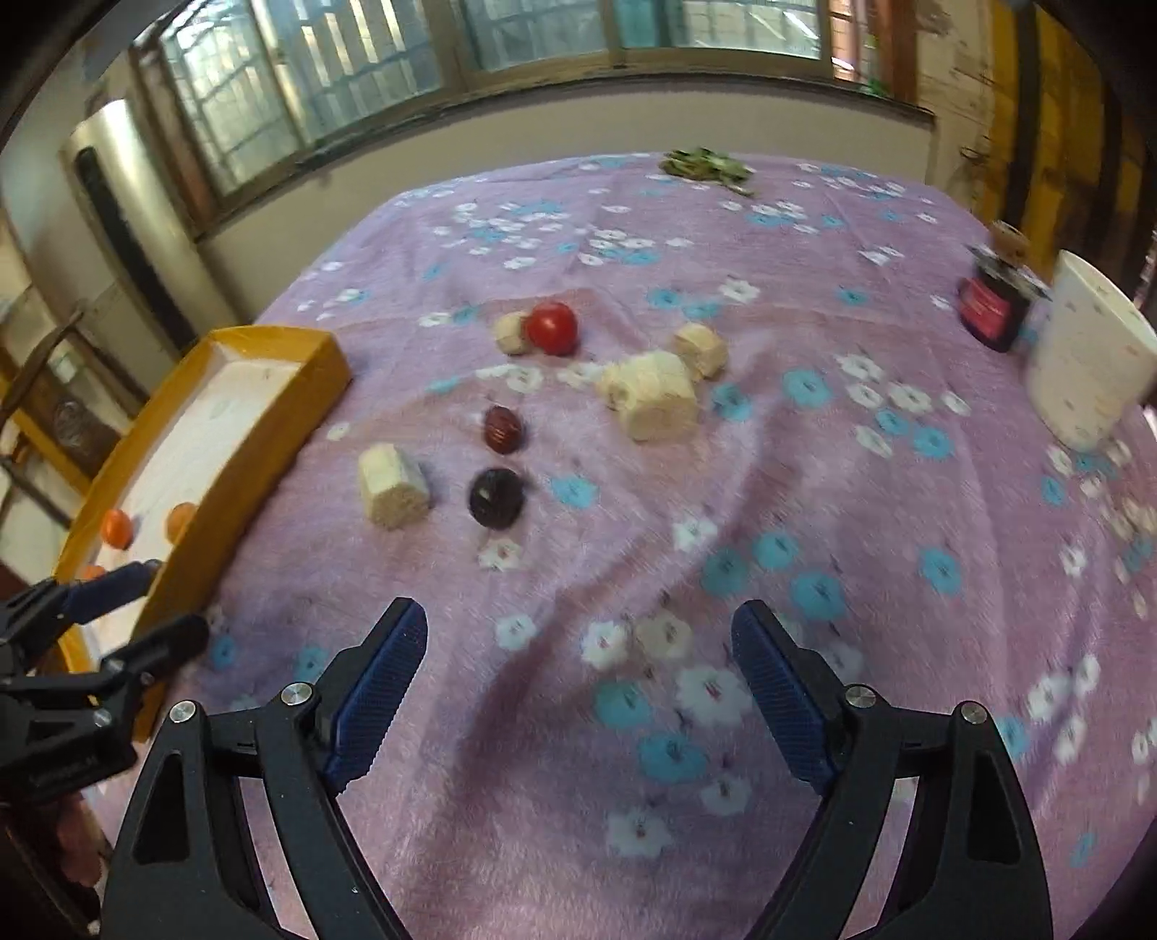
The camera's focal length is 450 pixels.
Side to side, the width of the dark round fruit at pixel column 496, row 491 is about 2.3 centimeters.
